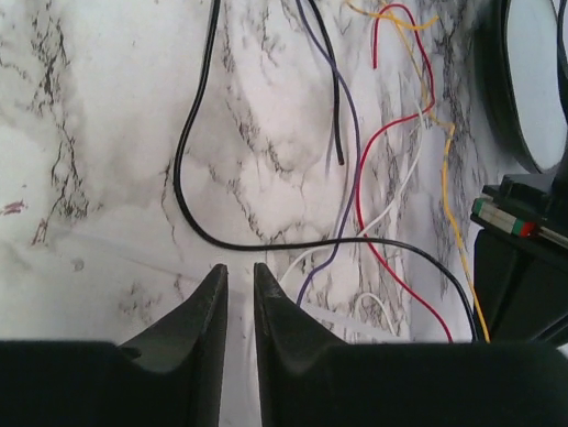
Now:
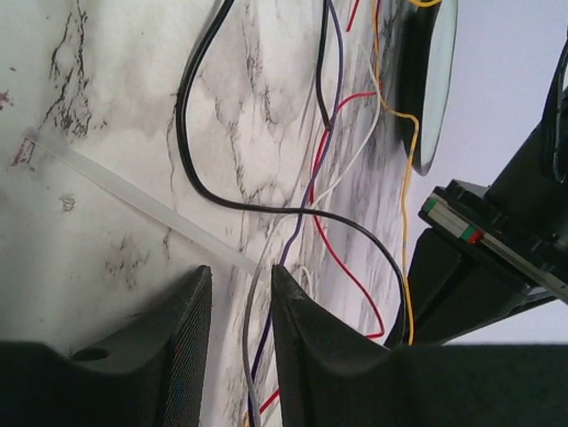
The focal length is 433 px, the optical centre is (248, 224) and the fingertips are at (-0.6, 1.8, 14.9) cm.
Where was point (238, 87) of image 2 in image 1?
[234, 151]
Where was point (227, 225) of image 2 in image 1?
[246, 265]
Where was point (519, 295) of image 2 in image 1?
out of view
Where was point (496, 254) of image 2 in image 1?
[553, 244]
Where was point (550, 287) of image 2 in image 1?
out of view
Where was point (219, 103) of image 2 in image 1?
[213, 169]
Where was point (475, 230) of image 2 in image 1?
[525, 222]
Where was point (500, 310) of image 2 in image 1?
out of view
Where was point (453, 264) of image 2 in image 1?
[510, 262]
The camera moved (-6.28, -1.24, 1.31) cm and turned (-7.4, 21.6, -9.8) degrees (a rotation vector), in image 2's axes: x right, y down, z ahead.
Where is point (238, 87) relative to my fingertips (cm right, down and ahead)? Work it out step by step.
Same point in image 1: (234, 151)
Lens distortion: small
Without the rotation = (234, 151) rotated by (7.4, -21.6, 9.8) degrees = (77, 66)
Parallax in x = 77 - 238 = -161 px
Pixels from centre = 77 - 248 = -171 px
Depth = (focal length · move right - pixels from centre · move ahead) / parallax = (433 · (-6.28) - (-171) · 1.31) / (-161) = (-2719.24 - (-224.01)) / (-161) = -2495.23 / (-161) = 15.5 cm
Right of the camera = (x - centre x) · depth / focal length = (238 - 248) · 15.5 / 433 = -0.4 cm
Down from the camera = (y - centre y) · depth / focal length = (87 - 224) · 15.5 / 433 = -4.9 cm
From the fingertips = (right, down, depth) - fingertips = (-0.4, -4.9, 15.5) - (-0.6, 1.8, 14.9) = (0.2, -6.7, 0.6) cm
If I closed now, would that point be between the fingertips? no
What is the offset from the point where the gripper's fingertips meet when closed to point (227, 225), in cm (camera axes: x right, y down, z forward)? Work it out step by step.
Same point in image 1: (246, 265)
Lens distortion: small
Without the rotation = (246, 265) rotated by (7.4, -21.6, 9.8) degrees = (72, 194)
Parallax in x = 72 - 227 = -155 px
Pixels from centre = 72 - 248 = -176 px
Depth = (focal length · move right - pixels from centre · move ahead) / parallax = (433 · (-6.28) - (-176) · 1.31) / (-155) = (-2719.24 - (-230.56)) / (-155) = -2488.68 / (-155) = 16.1 cm
Right of the camera = (x - centre x) · depth / focal length = (227 - 248) · 16.1 / 433 = -0.8 cm
Down from the camera = (y - centre y) · depth / focal length = (225 - 224) · 16.1 / 433 = 0.0 cm
From the fingertips = (right, down, depth) - fingertips = (-0.8, 0.0, 16.1) - (-0.6, 1.8, 14.9) = (-0.2, -1.8, 1.2) cm
If I closed now, would that point be between the fingertips? no
